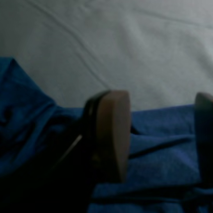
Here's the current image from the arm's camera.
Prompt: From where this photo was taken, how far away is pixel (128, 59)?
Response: 28.8 cm

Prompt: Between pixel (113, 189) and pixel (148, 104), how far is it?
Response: 10.9 cm

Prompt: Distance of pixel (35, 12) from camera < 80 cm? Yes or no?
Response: yes

